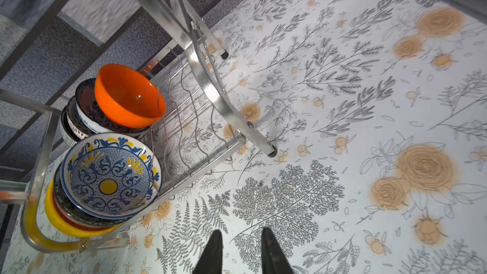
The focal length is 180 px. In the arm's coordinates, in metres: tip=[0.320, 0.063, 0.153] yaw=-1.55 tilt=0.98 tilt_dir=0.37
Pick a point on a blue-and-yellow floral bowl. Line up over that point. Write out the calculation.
Blue-and-yellow floral bowl: at (110, 169)
Where the gripper would land: (297, 231)
Error right in the picture ≈ -0.260 m
Error up in the picture ≈ 0.078 m
Picture right, in the arm's axes = (cos(yaw), sin(yaw)) = (cos(-1.55), sin(-1.55)) = (0.021, -1.000)
Picture up, in the arm's axes = (-sin(yaw), cos(yaw)) = (1.000, 0.021)
Move = error right × picture right + error up × picture up = -0.260 × (0.021, -1.000) + 0.078 × (1.000, 0.021) = (0.073, 0.262) m
Target = tip + move = (0.320, 0.063) + (0.073, 0.262) = (0.393, 0.325) m
Length of the move = √(0.073² + 0.262²) = 0.272 m
Lined up before the move (within 0.02 m)? 0.272 ≥ 0.02, so no
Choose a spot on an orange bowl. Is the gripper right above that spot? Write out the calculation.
Orange bowl: at (141, 99)
Where the gripper would land: (297, 231)
Error right in the picture ≈ -0.247 m
Error up in the picture ≈ 0.205 m
Picture right, in the arm's axes = (cos(yaw), sin(yaw)) = (cos(-1.55), sin(-1.55)) = (0.021, -1.000)
Picture up, in the arm's axes = (-sin(yaw), cos(yaw)) = (1.000, 0.021)
Move = error right × picture right + error up × picture up = -0.247 × (0.021, -1.000) + 0.205 × (1.000, 0.021) = (0.200, 0.251) m
Target = tip + move = (0.320, 0.063) + (0.200, 0.251) = (0.520, 0.314) m
Length of the move = √(0.200² + 0.251²) = 0.321 m
Lined up (within 0.02 m)? 0.321 ≥ 0.02, so no
